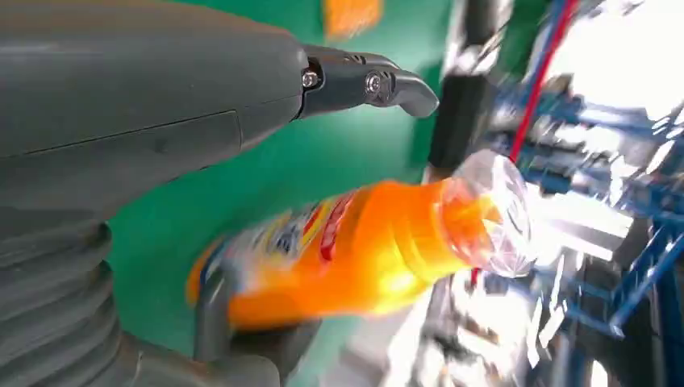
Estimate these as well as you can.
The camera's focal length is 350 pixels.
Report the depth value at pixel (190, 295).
13.8 inches
